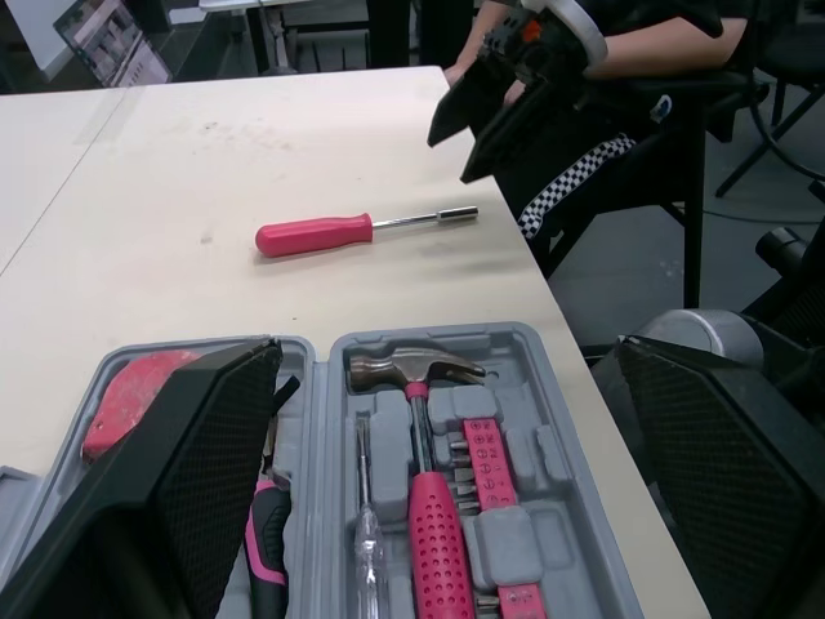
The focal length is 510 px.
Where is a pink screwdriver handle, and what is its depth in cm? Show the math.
Pixel: (436, 540)
Endpoints: (410, 549), (463, 544)
Span in pixels = √((463 - 410)² + (549 - 544)²) = 53 px
True span ≈ 2.2 cm
Distance = focal length · true span / span in pixels = 510 · 2.2 / 53 = 21.2 cm
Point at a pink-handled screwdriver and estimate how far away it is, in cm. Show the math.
Pixel: (328, 232)
Endpoints: (255, 243), (477, 214)
Span in pixels = √((477 - 255)² + (243 - 214)²) = 224 px
True span ≈ 17.1 cm
Distance = focal length · true span / span in pixels = 510 · 17.1 / 224 = 38.9 cm
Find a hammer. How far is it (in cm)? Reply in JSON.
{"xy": [407, 368], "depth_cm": 27.6}
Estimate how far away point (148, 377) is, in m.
0.27
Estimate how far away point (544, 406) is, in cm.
25.9
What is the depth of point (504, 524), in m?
0.21
